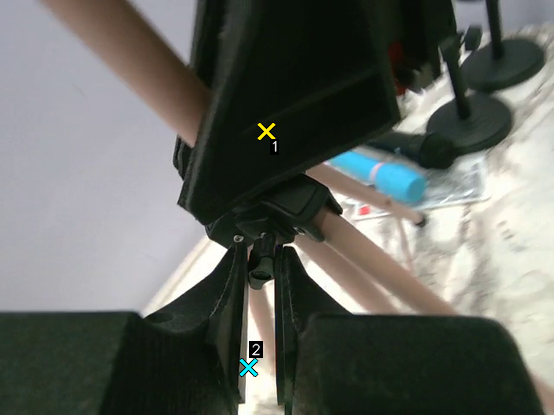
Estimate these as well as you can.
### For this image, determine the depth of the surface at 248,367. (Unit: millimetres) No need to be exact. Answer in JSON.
{"answer_mm": 441}

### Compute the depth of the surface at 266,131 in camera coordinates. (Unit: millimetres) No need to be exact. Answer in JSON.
{"answer_mm": 110}

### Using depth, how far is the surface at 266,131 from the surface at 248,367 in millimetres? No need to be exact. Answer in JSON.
{"answer_mm": 404}

